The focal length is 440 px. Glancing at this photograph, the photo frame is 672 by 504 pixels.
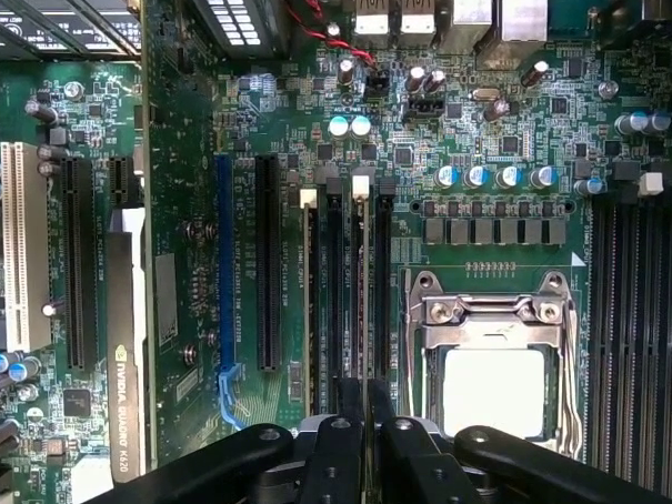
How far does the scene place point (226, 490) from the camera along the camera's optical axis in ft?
0.287

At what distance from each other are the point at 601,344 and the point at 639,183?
2.74 inches

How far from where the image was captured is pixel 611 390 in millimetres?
191

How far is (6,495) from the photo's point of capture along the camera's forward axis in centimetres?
18.8

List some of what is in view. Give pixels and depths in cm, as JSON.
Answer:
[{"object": "white latch", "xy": [360, 185], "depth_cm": 17.0}, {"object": "large green motherboard", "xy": [498, 131], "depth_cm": 18.8}, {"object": "graphics card", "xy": [128, 319], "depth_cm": 12.0}, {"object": "silver processor socket", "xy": [498, 353], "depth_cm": 18.4}, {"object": "like stick", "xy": [309, 298], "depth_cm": 16.9}]

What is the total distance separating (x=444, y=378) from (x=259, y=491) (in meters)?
0.111

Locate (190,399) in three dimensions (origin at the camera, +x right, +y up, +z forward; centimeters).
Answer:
(-4.9, -5.0, 14.5)

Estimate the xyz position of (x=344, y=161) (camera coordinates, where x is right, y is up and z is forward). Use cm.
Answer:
(0.4, 3.9, 18.8)

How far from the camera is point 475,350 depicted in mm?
184

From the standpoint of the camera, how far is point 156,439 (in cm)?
12.1

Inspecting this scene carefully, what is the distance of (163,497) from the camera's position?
0.076 metres

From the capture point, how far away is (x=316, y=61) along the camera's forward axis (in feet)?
0.613

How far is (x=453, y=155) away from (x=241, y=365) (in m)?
0.129

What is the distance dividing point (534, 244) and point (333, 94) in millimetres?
108

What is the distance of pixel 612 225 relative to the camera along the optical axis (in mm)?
189
